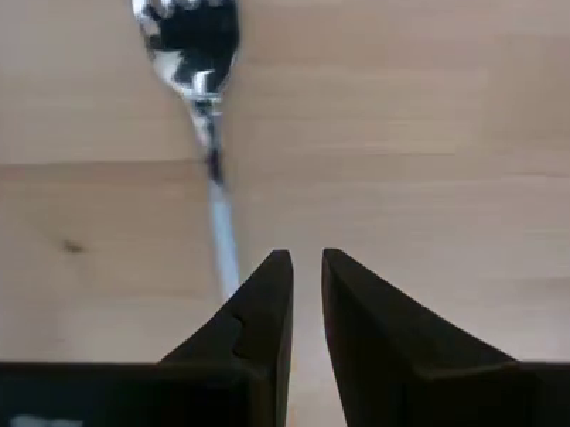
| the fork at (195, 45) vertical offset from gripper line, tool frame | 4.9 centimetres up |
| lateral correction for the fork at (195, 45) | Left |
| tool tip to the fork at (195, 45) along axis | 4.4 centimetres |
